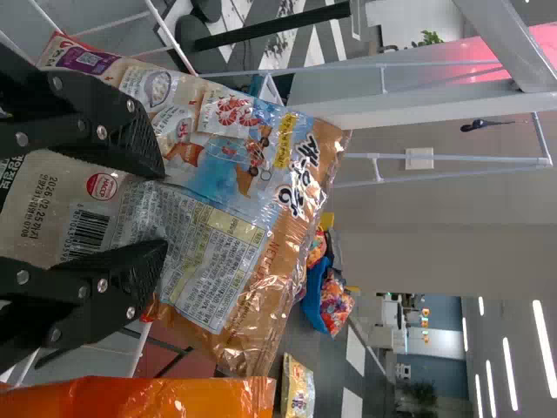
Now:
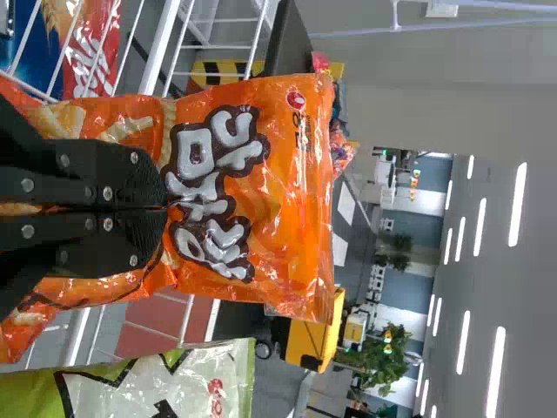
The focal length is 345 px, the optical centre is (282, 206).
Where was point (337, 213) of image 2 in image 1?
[346, 363]
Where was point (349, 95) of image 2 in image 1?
[342, 242]
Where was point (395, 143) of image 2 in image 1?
[398, 288]
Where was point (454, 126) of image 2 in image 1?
[455, 268]
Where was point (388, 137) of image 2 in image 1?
[388, 281]
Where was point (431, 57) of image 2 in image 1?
[418, 204]
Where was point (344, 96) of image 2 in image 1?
[336, 243]
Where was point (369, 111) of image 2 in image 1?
[365, 256]
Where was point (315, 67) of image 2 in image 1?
hidden
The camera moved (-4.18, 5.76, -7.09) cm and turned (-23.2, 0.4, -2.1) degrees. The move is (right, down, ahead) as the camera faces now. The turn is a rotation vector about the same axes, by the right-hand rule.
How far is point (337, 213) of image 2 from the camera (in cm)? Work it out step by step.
Same point in image 1: (346, 363)
Lens distortion: small
Corrected for the turn = (346, 363) rotated by (23.2, -0.4, 2.1) degrees = (335, 216)
Parallax in y = 216 - 213 = 3 px, too small to triangulate
Depth ~ 597.2 cm
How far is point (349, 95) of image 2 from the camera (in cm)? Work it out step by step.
Same point in image 1: (342, 242)
Lens distortion: small
Corrected for the turn = (342, 242) rotated by (23.2, -0.4, 2.1) degrees = (343, 101)
Parallax in x = 343 - 349 = -6 px, too small to triangulate
Depth ~ 161.2 cm
